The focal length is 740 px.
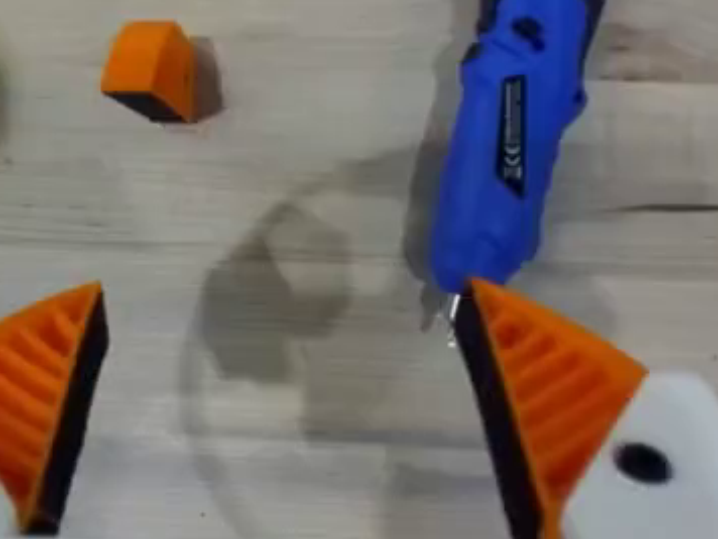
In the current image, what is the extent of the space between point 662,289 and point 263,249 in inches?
7.45

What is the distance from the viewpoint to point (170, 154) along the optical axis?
35.3cm

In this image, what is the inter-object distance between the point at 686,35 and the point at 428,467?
235 millimetres

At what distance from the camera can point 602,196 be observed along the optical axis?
362 mm

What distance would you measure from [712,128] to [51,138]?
1.031ft

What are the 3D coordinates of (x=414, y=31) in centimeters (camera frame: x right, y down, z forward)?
(2.5, -11.3, 35.4)

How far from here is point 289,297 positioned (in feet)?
1.18

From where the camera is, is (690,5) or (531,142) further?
(690,5)

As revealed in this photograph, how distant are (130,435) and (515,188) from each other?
219mm

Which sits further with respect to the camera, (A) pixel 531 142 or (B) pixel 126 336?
(B) pixel 126 336

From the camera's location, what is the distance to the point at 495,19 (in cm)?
32.4

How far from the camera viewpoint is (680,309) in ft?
1.20

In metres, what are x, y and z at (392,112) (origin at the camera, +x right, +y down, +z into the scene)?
(0.015, -0.075, 0.356)

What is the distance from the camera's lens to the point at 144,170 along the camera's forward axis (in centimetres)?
35.3

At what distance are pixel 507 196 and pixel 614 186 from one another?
0.07 m

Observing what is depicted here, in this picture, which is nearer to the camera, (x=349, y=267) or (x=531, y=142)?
(x=531, y=142)

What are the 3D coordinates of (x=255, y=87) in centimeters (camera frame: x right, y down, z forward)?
(-5.0, -8.8, 35.3)

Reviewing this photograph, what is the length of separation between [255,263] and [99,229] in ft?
0.26

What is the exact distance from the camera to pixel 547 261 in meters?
0.36

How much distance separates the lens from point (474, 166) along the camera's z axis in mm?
318

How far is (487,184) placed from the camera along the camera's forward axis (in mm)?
316
